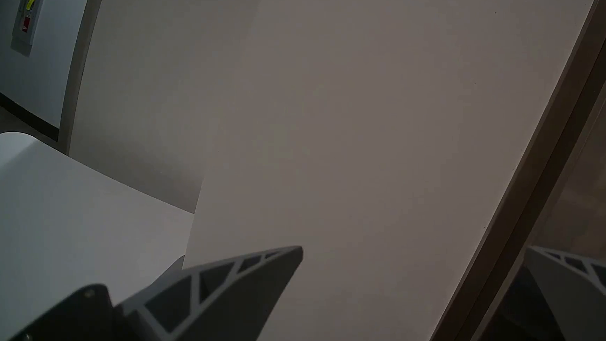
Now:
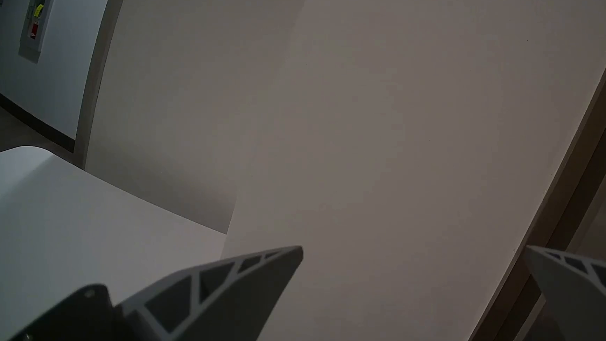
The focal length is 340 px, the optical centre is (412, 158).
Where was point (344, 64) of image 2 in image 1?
[312, 45]
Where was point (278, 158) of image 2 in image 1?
[248, 139]
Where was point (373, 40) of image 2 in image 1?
[340, 21]
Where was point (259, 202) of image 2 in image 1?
[230, 183]
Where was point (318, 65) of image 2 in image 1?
[287, 46]
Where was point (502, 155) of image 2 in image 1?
[470, 136]
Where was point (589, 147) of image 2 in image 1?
[556, 128]
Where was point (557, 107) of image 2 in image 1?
[524, 89]
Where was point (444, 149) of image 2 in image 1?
[412, 130]
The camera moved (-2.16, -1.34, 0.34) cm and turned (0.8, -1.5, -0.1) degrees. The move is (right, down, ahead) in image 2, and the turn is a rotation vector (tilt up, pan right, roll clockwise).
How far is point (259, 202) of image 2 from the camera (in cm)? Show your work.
Same point in image 1: (230, 183)
Lens distortion: too large to triangulate
Depth ≈ 32.5 cm
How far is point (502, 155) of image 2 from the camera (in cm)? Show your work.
Same point in image 1: (470, 136)
Lens distortion: small
Corrected for the turn = (470, 136) rotated by (-0.8, 1.5, 0.1) degrees = (479, 141)
Shift in x = 479 − 502 = -23 px
Pixels from centre = 479 − 412 = 67 px
Depth = (focal length × move right − pixels from centre × move ahead) / shift = (340 × (-2.16) − 67 × 0.34) / (-23) = (-734.4 − 22.78) / (-23) = -757.18 / (-23) = 32.9 cm
